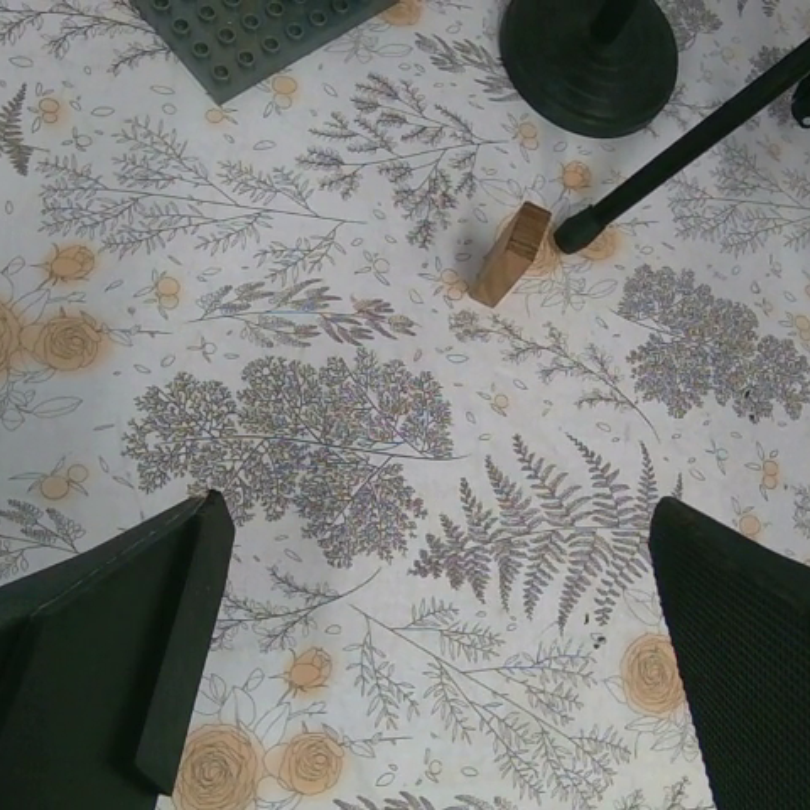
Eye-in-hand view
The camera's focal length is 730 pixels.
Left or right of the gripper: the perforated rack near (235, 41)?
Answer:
Left
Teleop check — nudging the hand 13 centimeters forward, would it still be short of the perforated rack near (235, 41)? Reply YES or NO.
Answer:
YES
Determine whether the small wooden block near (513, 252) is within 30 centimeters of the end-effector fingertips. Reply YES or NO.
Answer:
YES
